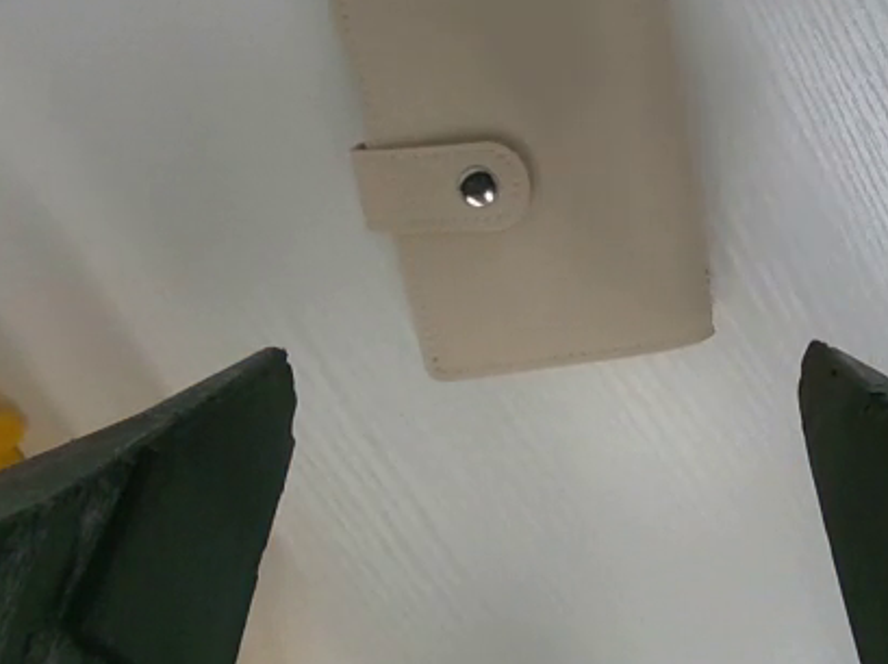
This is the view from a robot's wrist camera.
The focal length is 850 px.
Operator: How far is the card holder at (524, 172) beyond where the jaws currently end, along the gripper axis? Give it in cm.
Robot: 6.8 cm
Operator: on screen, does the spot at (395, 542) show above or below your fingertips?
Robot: below
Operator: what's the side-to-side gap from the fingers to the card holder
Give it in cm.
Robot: left: 0.7 cm
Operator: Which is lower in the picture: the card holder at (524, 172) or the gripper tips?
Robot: the gripper tips
